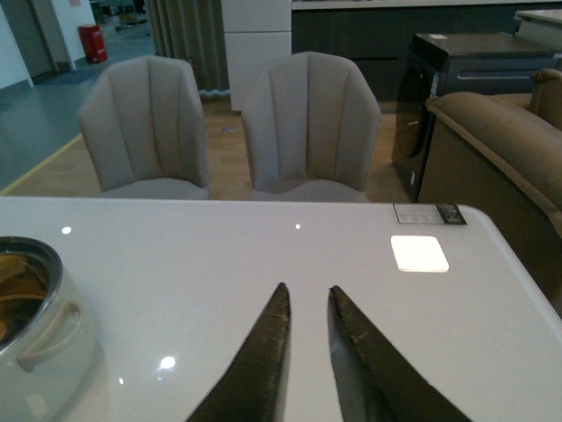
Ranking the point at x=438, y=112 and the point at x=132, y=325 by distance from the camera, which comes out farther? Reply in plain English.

The point at x=438, y=112 is deeper.

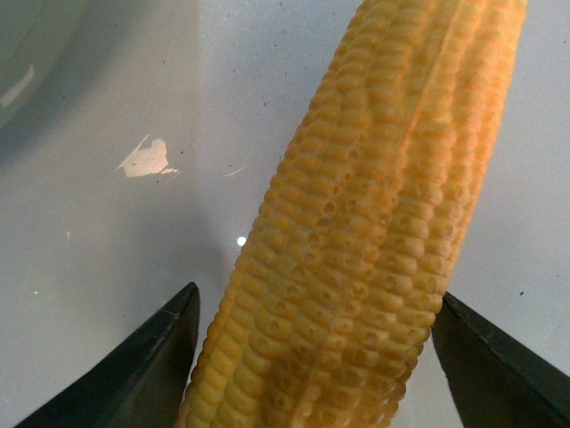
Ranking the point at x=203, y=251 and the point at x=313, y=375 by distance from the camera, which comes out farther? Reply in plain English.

The point at x=203, y=251 is deeper.

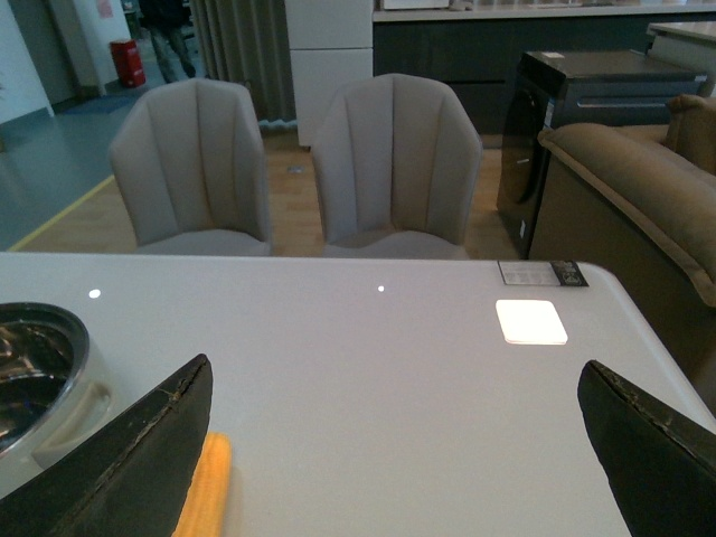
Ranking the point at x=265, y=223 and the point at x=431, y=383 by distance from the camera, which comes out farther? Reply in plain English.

The point at x=265, y=223 is deeper.

